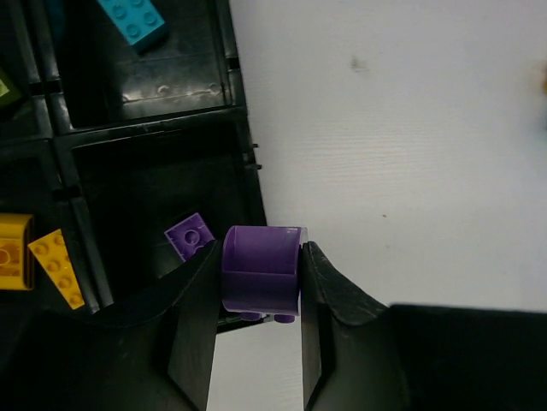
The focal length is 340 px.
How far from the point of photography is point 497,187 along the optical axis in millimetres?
347

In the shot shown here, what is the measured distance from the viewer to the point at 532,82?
33.9cm

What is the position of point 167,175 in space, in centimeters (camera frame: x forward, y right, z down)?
(28.5, -8.8, -3.0)

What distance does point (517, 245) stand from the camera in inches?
14.19

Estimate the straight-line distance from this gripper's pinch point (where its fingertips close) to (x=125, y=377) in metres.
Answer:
0.095

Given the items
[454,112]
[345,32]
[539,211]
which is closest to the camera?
[345,32]

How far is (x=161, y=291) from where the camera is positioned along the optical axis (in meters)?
0.089

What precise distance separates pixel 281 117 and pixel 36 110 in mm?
184

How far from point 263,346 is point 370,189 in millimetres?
185

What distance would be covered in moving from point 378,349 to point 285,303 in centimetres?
9.3

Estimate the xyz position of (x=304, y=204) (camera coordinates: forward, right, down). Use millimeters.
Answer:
(316, 33, -6)

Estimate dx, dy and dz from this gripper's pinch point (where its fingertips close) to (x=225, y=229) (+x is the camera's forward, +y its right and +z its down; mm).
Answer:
(151, -35, 0)

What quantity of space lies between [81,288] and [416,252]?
30.1 centimetres

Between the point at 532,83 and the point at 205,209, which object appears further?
the point at 532,83

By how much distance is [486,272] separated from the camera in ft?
1.176

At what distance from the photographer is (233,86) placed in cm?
21.6

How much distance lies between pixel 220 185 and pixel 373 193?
14.8cm

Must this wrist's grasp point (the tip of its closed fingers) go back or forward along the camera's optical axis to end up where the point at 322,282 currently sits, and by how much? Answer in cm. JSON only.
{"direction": "back", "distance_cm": 5.4}

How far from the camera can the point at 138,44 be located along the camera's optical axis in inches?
10.16

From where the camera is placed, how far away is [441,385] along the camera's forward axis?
0.030m

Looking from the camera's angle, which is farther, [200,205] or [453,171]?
[453,171]

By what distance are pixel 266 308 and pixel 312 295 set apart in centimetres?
5.2

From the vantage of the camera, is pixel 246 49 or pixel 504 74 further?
pixel 504 74

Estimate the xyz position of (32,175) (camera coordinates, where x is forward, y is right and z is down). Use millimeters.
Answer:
(268, -193, -28)

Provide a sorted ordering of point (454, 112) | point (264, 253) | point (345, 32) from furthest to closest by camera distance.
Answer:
point (454, 112) > point (345, 32) > point (264, 253)

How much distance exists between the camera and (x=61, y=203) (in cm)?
20.3

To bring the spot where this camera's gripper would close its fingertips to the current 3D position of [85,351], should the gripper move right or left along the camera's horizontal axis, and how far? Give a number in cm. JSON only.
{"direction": "left", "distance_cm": 2.0}
